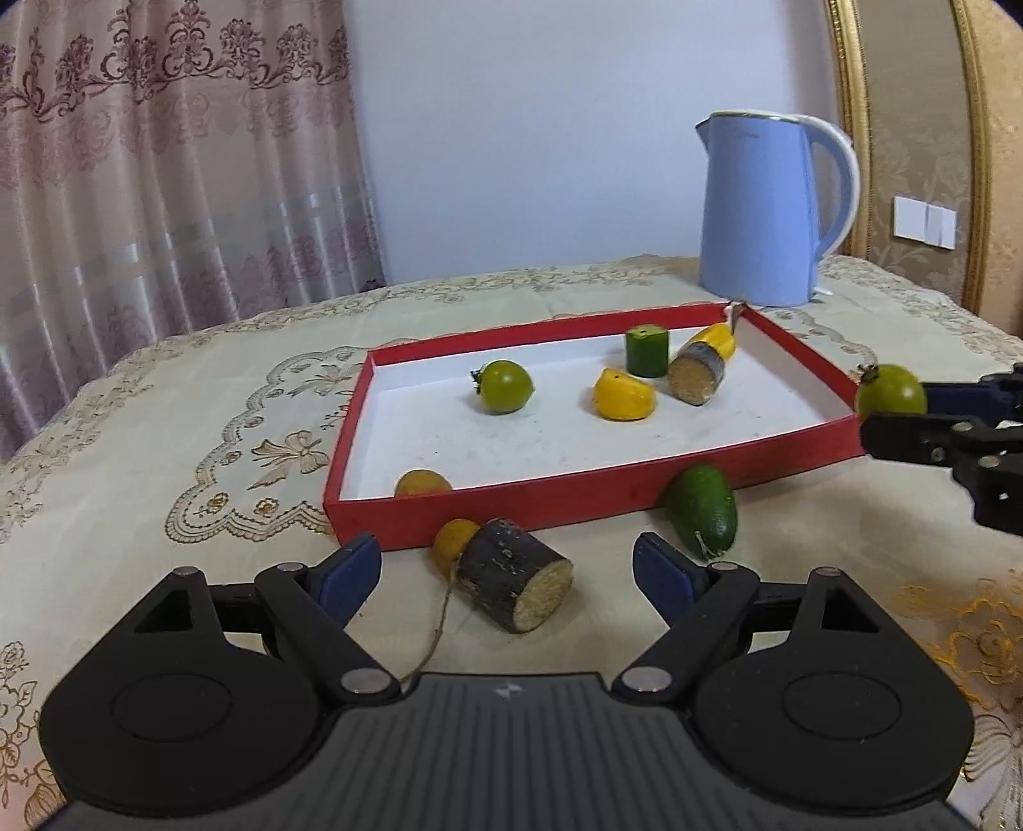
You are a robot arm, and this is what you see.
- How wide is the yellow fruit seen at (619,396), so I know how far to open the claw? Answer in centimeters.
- It's about 4.0 cm across.
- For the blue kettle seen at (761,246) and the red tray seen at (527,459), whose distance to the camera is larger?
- The blue kettle is more distant.
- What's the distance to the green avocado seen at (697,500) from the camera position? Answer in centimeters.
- 19.8 cm from the camera.
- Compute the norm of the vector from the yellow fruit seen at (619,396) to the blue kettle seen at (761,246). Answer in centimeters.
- About 33.3 cm, straight-line.
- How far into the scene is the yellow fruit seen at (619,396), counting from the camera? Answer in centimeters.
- Depth: 29.3 cm.
